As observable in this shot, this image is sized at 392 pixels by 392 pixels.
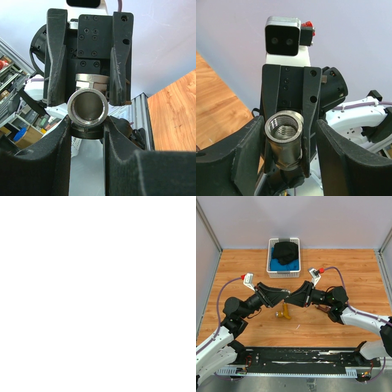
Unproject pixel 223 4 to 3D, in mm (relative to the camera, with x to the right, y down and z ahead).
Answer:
(-307, -402, 785)

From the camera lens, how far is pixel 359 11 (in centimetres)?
71.2

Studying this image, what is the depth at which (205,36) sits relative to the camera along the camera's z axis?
2.718 feet

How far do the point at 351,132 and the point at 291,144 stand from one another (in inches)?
15.59

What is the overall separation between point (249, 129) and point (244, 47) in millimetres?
768

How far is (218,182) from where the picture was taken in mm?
58

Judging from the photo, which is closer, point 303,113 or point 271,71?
point 303,113

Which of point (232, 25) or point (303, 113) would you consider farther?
point (232, 25)

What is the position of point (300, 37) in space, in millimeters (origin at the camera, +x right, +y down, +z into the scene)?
(7, -74, 223)

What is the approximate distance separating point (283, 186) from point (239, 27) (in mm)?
662

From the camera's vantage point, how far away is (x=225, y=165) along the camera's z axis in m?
0.064

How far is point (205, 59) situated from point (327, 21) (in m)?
0.575

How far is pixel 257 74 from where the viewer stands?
2.746 feet

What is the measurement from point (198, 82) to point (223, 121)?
0.563 ft

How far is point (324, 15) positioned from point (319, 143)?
2.349 ft

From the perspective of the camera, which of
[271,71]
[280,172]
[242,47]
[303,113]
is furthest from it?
[242,47]

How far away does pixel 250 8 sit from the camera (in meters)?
0.773

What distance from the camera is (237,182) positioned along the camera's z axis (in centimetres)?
7.7

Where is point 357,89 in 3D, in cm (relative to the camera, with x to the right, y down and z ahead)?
(26.9, -3.4, 78.7)

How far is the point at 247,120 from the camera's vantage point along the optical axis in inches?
29.01

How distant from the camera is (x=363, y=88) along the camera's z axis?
2.565 ft

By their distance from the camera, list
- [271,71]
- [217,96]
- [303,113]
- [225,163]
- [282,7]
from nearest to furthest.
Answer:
1. [225,163]
2. [303,113]
3. [271,71]
4. [217,96]
5. [282,7]

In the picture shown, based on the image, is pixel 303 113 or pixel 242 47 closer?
pixel 303 113
